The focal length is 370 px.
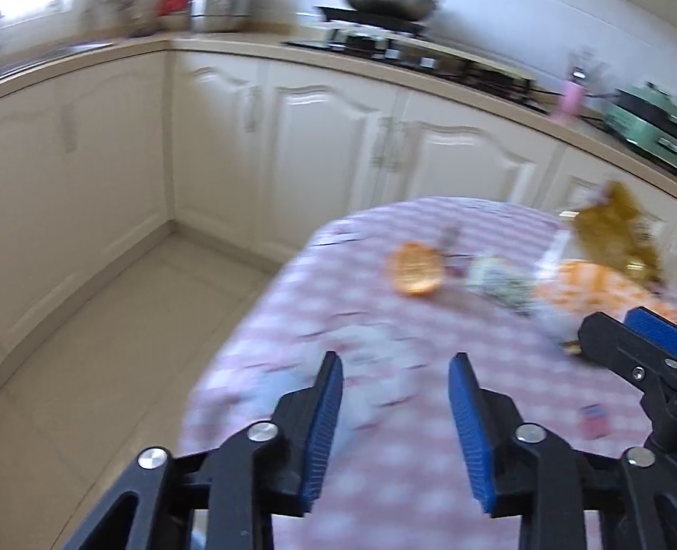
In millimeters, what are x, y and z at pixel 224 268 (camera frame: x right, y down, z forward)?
(-420, -23, 1331)

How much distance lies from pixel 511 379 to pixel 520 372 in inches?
0.43

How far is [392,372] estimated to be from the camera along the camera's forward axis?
223 millimetres

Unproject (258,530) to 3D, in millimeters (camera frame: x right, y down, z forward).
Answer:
(-16, 45, 54)

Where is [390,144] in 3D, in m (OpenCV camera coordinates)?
(0.124, -0.330, 0.897)

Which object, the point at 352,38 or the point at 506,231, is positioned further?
the point at 352,38

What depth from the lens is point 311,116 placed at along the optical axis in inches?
36.92

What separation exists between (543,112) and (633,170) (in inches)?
10.78

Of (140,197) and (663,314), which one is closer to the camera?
(663,314)

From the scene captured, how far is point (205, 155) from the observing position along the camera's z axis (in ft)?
3.78

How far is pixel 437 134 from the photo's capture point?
0.83 m

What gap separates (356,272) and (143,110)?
1.10m

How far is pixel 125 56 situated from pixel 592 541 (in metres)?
1.31

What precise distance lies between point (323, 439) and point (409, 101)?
87.4 centimetres

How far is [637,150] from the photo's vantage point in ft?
2.43

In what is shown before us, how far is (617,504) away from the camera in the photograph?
0.05 metres

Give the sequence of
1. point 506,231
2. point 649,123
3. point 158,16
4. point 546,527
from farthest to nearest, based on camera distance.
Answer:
point 158,16, point 649,123, point 506,231, point 546,527

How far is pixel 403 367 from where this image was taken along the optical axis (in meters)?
0.23

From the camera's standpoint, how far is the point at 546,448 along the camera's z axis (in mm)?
67

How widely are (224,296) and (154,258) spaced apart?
348 mm

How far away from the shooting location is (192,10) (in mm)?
1138

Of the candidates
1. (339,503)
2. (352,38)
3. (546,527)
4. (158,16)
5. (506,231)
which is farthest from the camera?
(158,16)

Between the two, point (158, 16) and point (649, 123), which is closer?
point (649, 123)
